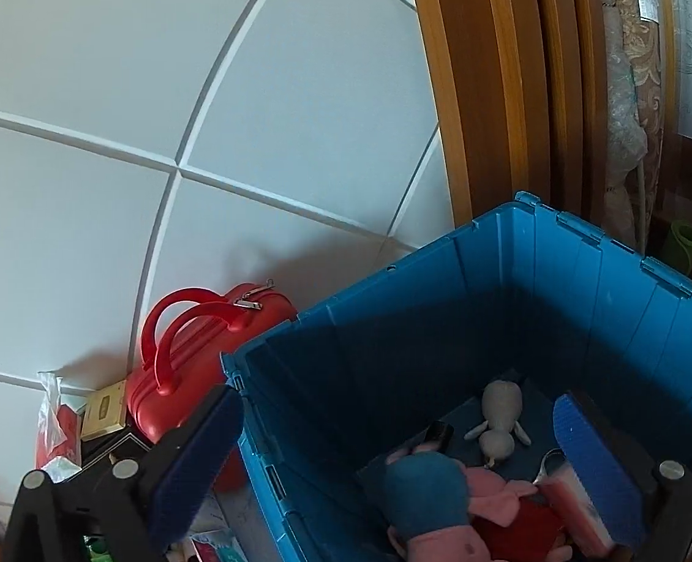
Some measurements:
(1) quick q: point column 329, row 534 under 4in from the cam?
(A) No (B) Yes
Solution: (A)
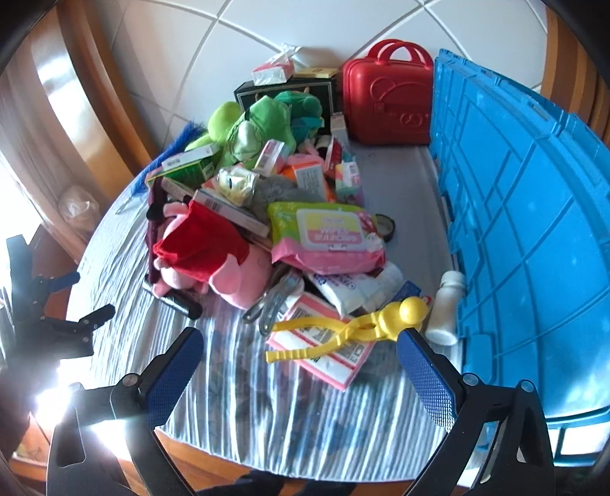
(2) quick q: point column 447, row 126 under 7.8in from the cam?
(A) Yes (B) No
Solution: (B)
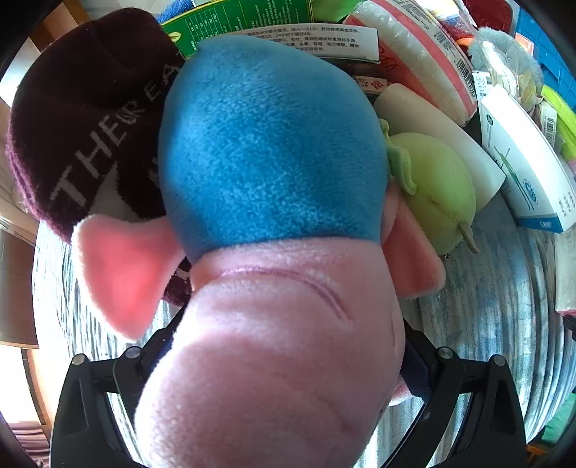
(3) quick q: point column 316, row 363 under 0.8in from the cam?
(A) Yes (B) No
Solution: (B)
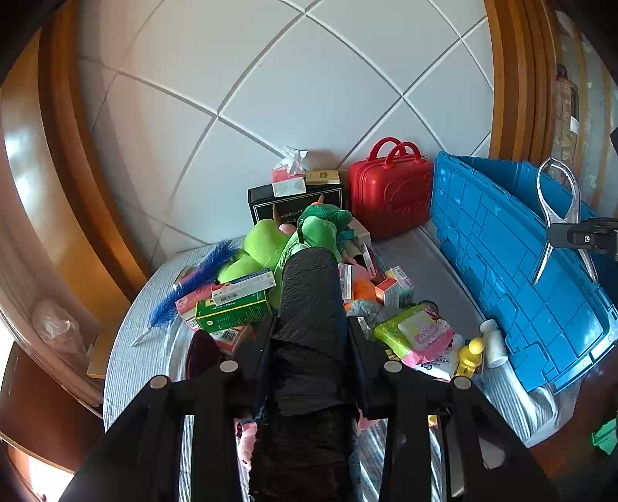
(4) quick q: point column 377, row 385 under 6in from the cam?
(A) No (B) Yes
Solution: (B)
